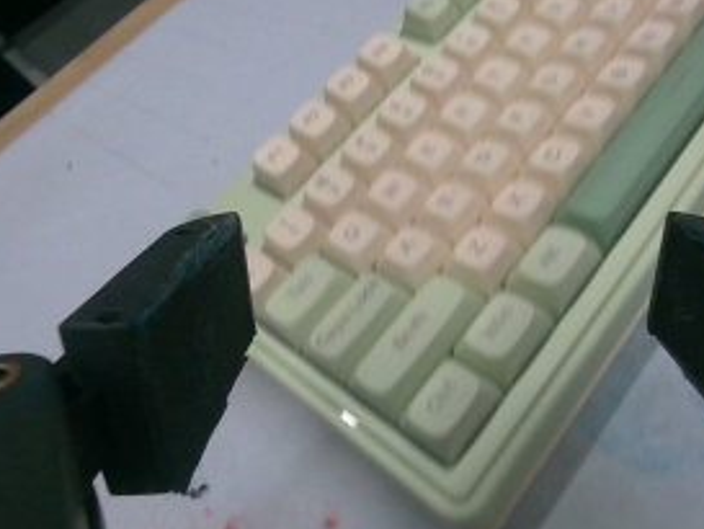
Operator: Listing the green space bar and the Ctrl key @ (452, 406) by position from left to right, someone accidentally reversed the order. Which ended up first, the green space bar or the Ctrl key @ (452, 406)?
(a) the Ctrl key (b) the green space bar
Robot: b
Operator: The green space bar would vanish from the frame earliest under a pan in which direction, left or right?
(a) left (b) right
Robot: a
